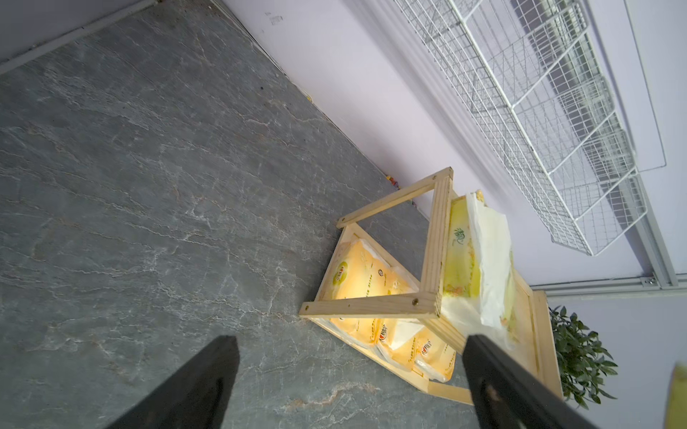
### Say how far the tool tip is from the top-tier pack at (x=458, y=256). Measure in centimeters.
About 16.4 cm.

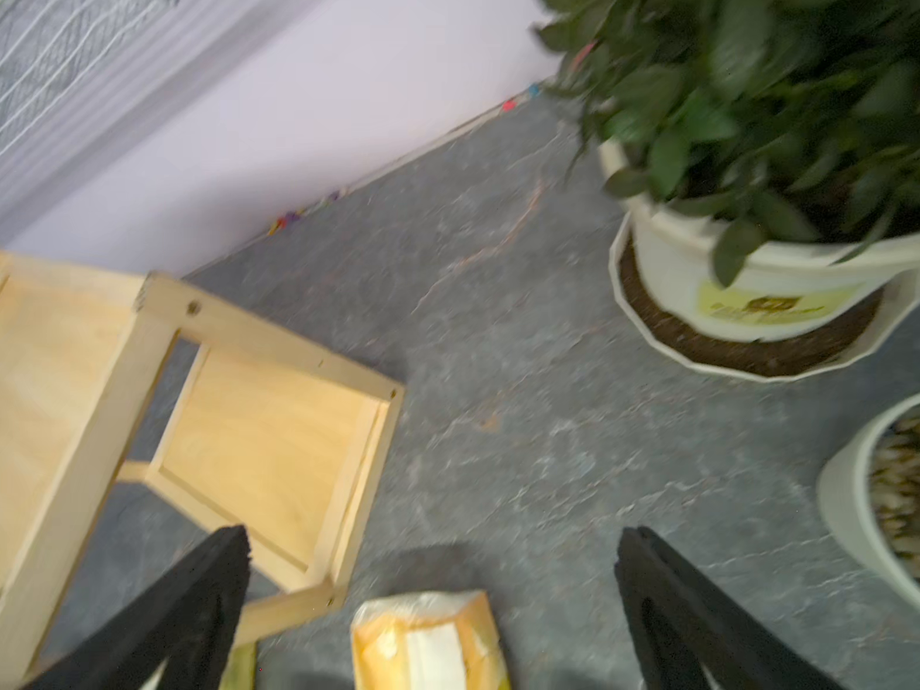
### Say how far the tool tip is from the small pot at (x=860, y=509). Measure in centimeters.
About 18.6 cm.

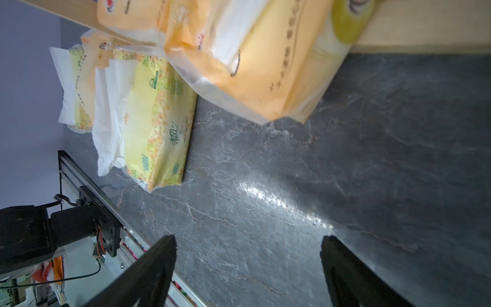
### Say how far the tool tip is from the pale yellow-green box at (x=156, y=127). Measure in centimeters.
About 12.5 cm.

